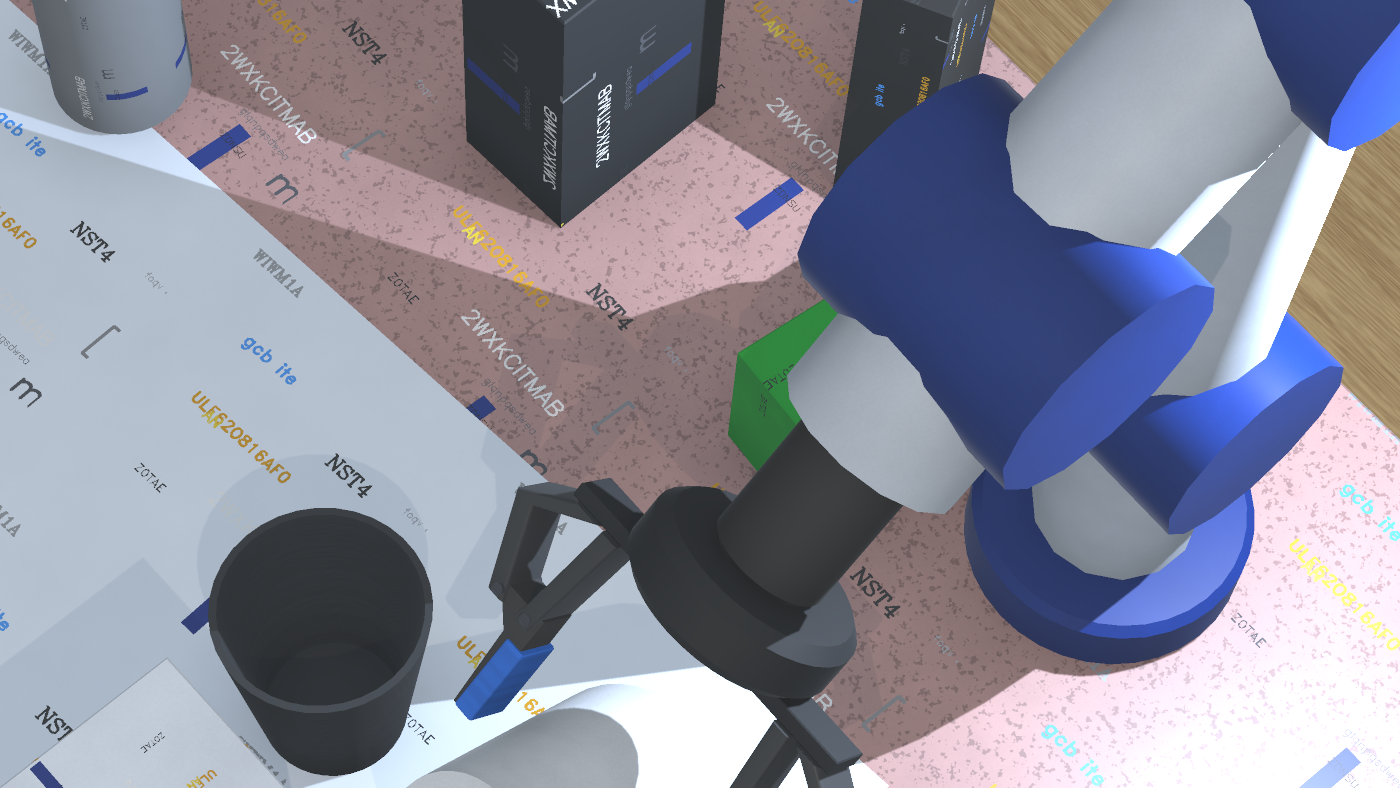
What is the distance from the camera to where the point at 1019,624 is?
4.472 feet

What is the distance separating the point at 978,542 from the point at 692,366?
15.4cm

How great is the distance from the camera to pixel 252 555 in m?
1.274

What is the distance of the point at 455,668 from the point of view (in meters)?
1.354

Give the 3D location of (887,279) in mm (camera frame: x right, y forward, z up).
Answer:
(58, 1017, 35)

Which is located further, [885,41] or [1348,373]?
[1348,373]

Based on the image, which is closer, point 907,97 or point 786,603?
point 786,603

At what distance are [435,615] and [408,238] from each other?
18.1cm

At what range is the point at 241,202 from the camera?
57.13 inches

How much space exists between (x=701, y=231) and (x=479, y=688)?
0.368m

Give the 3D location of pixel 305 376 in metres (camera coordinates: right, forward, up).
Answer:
(-0.169, 1.412, 0.008)

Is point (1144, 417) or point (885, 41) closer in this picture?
point (1144, 417)

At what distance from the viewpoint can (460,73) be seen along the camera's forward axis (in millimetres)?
1487

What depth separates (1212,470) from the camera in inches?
47.68

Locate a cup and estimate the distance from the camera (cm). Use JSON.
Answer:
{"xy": [324, 634], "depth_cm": 134.6}

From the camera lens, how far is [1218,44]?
98.4cm

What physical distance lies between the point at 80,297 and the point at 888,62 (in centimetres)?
36.6

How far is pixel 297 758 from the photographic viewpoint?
1.312m
